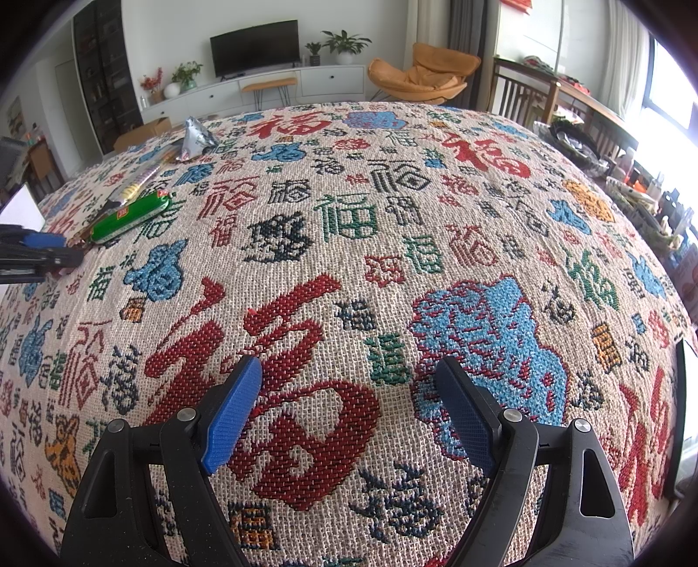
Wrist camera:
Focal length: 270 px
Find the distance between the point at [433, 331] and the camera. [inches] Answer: 5.1 inches.
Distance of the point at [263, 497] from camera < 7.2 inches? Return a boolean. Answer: True
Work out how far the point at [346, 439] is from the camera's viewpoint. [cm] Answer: 9.9 centimeters.
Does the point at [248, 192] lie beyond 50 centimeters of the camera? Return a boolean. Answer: False
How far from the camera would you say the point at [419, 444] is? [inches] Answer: 3.8 inches.
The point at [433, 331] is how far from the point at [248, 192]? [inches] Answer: 7.3 inches.
